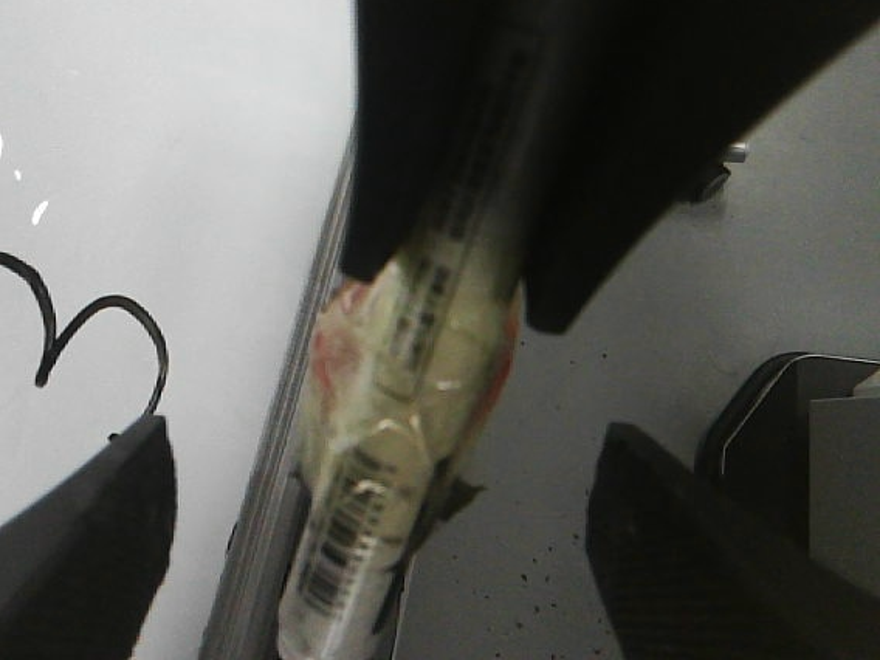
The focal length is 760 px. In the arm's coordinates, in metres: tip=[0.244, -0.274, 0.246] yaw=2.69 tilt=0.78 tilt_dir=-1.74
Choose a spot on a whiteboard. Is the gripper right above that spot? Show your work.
Whiteboard: at (121, 93)
Spot straight below the gripper: (382, 474)
Error right in the picture ≈ -0.101 m
Error up in the picture ≈ 0.121 m
Picture right, in the arm's axes = (cos(yaw), sin(yaw)) = (cos(2.69), sin(2.69)) = (-0.900, 0.436)
Picture up, in the arm's axes = (-sin(yaw), cos(yaw)) = (-0.436, -0.900)
Move = error right × picture right + error up × picture up = -0.101 × (-0.900, 0.436) + 0.121 × (-0.436, -0.900) = (0.038, -0.153) m
New position = tip + move = (0.244, -0.274) + (0.038, -0.153) = (0.282, -0.427) m
Length of the move = √(0.038² + (-0.153)²) = 0.158 m
Lined up (within 0.02 m)? 0.158 ≥ 0.02, so no
